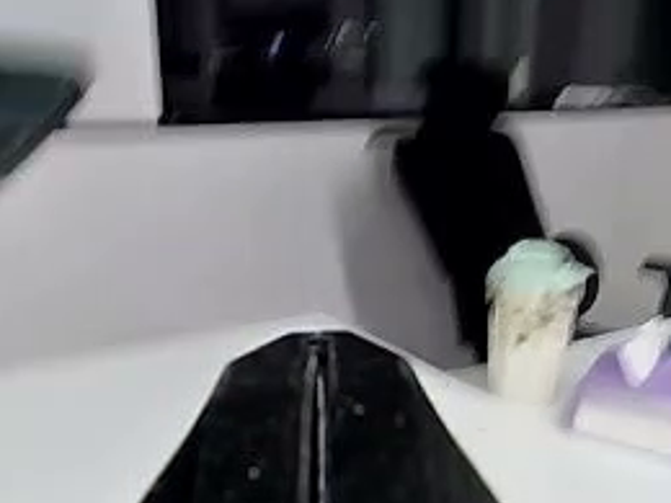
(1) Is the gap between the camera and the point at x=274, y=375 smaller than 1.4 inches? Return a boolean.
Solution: False
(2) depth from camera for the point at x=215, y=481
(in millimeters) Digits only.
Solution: 66
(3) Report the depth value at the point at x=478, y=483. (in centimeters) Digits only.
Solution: 6.7
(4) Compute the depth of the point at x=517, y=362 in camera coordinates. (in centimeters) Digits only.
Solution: 76.9
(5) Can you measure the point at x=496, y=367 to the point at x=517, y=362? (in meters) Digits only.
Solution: 0.030
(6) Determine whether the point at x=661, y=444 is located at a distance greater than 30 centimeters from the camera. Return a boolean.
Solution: True
